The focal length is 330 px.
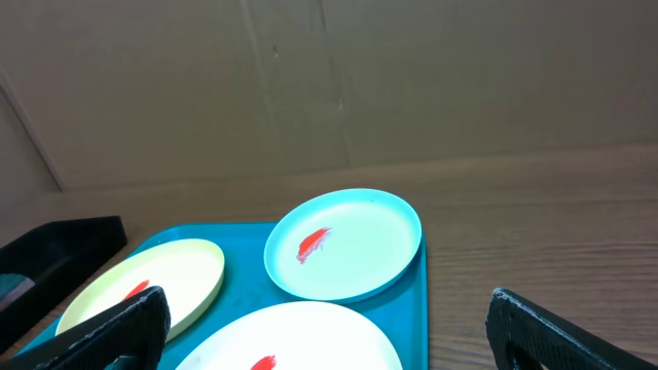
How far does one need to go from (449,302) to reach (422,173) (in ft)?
0.953

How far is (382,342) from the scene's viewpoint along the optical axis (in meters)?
0.258

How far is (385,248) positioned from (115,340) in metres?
0.342

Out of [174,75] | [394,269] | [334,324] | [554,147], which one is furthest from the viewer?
[174,75]

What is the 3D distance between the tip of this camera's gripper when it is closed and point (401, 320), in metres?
0.238

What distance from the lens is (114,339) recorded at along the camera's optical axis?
0.072m

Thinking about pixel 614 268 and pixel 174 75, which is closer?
pixel 614 268

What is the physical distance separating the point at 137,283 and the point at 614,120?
0.741m

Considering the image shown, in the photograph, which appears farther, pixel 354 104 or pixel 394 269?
pixel 354 104

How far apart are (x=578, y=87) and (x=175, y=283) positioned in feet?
2.132

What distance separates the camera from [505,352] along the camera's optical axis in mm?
86

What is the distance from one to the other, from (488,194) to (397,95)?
0.236m

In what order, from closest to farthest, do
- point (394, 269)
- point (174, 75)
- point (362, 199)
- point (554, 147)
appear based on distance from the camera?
point (394, 269), point (362, 199), point (554, 147), point (174, 75)

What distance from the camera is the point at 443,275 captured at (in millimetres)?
344

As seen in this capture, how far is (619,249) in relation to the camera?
326 millimetres

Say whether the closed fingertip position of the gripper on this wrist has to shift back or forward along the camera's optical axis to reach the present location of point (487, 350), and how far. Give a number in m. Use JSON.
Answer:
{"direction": "forward", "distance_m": 0.167}

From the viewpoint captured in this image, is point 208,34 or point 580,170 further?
point 208,34

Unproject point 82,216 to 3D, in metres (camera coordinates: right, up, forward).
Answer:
(-0.525, -0.071, 0.713)

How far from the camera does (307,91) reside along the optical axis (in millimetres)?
629

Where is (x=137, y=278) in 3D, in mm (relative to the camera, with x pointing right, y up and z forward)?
(-253, -126, 443)

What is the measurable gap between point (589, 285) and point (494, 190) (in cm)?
19.3

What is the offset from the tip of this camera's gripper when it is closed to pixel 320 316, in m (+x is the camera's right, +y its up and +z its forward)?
(-0.005, -0.088, 0.213)

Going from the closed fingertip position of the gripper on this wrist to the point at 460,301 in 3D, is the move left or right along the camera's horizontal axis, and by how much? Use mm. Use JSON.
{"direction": "right", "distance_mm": 126}

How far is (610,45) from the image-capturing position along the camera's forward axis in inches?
18.83

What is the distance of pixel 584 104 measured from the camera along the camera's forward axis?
518 millimetres

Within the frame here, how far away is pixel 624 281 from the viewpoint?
29.3 cm

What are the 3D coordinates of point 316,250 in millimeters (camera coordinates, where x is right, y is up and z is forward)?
(-12, -83, 416)
